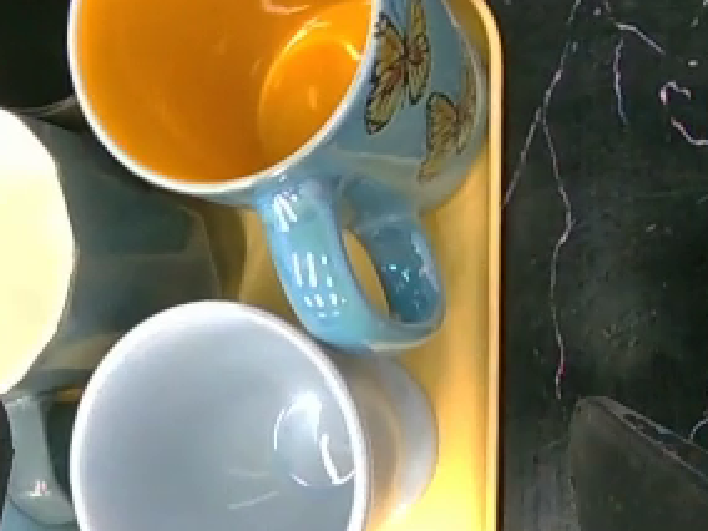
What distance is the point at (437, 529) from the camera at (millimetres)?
Roughly 320mm.

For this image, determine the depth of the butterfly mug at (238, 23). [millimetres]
The depth is 304mm.

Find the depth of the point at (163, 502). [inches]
Its depth is about 10.7in.

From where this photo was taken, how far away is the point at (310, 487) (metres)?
Depth: 0.310m.

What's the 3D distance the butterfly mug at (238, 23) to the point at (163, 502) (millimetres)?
The distance is about 147mm.

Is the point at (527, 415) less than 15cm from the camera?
no

